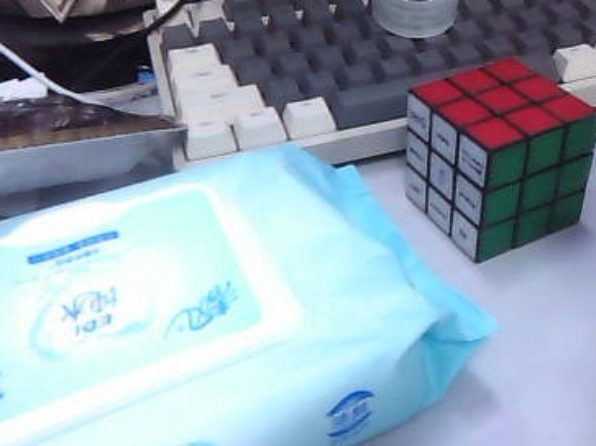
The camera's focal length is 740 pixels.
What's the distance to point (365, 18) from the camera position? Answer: Estimated at 40 centimetres.
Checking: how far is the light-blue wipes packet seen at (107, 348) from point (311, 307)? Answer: Around 6 centimetres.
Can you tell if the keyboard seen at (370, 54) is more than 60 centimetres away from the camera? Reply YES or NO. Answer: NO
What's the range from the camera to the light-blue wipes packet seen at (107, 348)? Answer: Roughly 21 centimetres from the viewpoint.
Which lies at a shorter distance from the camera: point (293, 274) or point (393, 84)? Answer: It looks like point (293, 274) is nearer.
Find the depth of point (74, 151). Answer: That's 31 centimetres.
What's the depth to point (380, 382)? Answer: Point (380, 382) sits about 22 centimetres away.
